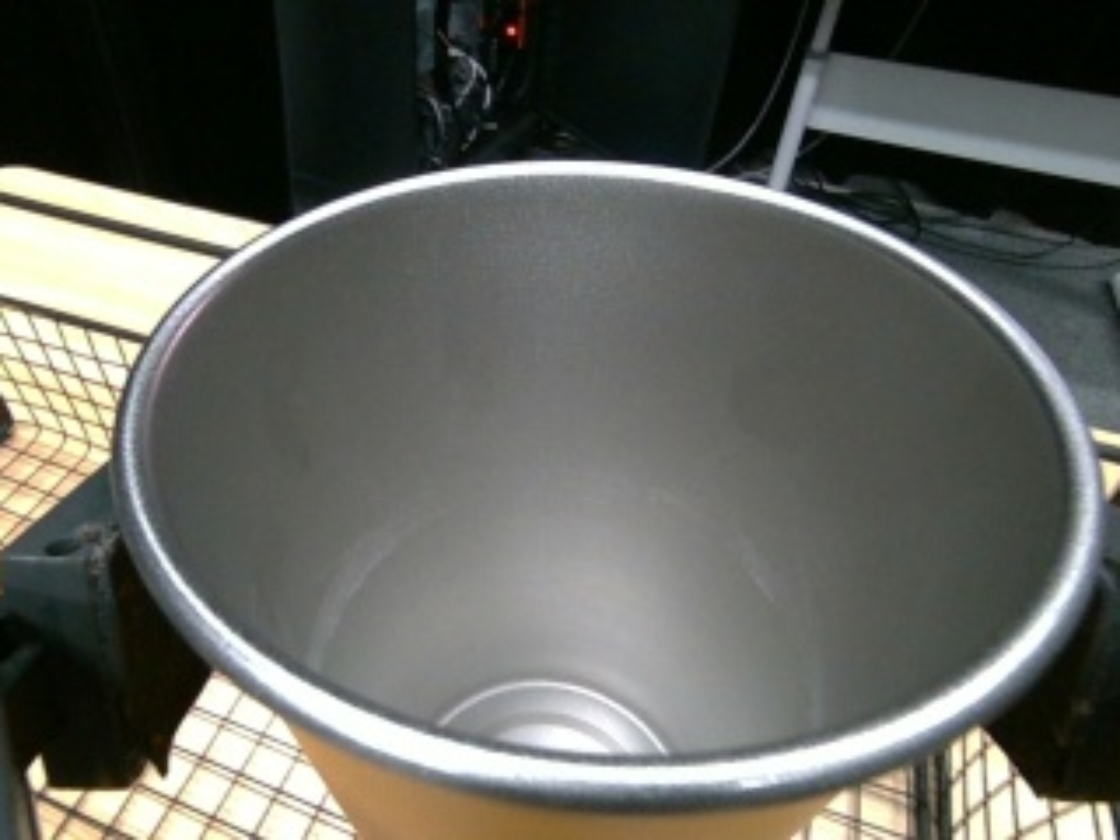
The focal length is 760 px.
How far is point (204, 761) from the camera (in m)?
0.22
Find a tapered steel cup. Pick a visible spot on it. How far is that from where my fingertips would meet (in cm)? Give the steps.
Where the fingertips would meet: at (551, 478), depth ≈ 11.2 cm
Tapered steel cup: at (610, 509), depth ≈ 12.5 cm
Ahead = object depth - fingertip depth = 12.5 - 11.2 = 1.3 cm
Right of the fingertips ≈ 1.1 cm
Down from the fingertips ≈ 0.6 cm
Total distance = sqrt(ahead^2 + right^2 + down^2) = sqrt(1.3^2 + 1.1^2 + 0.6^2) = 1.8 cm
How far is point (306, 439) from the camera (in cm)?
9.5
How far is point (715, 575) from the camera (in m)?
0.12
